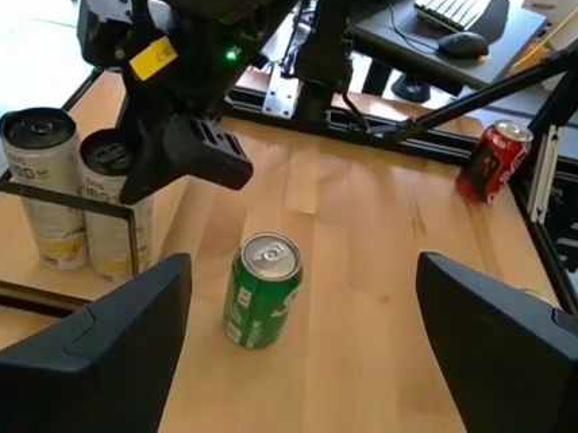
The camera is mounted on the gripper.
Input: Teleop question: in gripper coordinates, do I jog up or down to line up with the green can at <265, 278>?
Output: Down.
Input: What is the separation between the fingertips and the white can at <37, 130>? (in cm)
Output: 30.0 cm.
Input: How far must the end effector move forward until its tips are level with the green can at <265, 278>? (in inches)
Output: 8.9 in.
